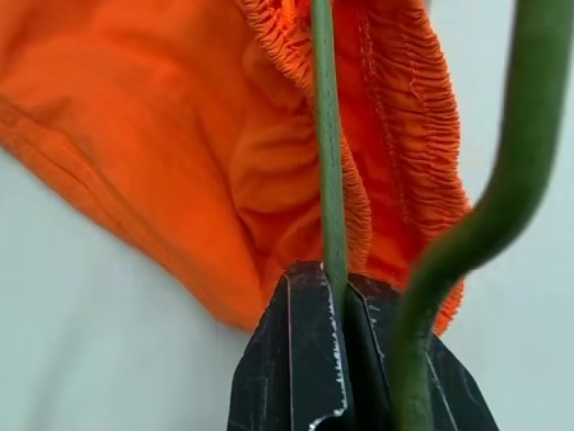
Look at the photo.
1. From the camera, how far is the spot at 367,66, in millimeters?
About 119 mm.
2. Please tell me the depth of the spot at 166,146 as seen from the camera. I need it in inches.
8.3 in from the camera.
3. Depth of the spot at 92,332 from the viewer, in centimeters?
I'd estimate 21.3 cm.
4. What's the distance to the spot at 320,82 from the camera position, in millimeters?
Estimated at 96 mm.
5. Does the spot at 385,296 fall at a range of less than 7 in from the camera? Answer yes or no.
Yes
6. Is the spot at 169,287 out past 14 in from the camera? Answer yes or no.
No
